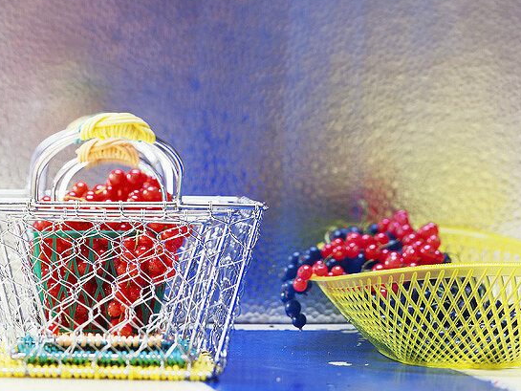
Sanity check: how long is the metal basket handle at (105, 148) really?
About 82 millimetres
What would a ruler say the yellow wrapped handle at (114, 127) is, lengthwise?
About 47 millimetres
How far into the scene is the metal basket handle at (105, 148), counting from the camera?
About 837 millimetres
